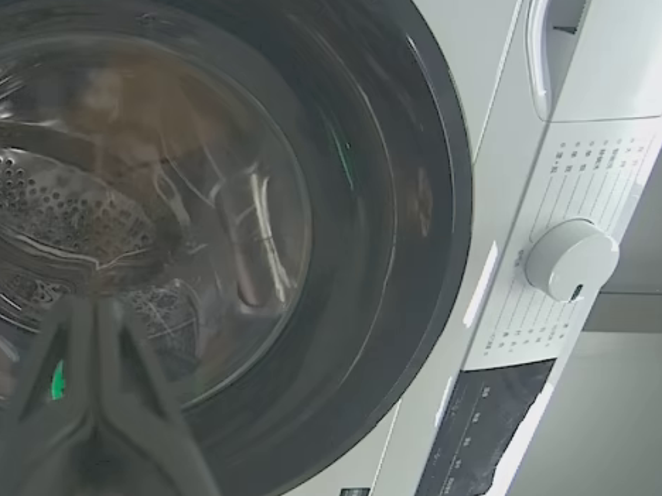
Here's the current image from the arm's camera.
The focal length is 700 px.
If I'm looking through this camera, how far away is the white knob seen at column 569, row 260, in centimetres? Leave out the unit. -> 53.0
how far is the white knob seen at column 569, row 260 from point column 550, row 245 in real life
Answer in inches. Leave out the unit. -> 0.6
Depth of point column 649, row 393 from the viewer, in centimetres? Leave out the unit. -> 160.8
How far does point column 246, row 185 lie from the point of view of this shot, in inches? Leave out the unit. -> 19.5
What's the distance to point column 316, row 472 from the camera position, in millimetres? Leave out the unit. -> 555
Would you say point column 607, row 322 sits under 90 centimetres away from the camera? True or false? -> false
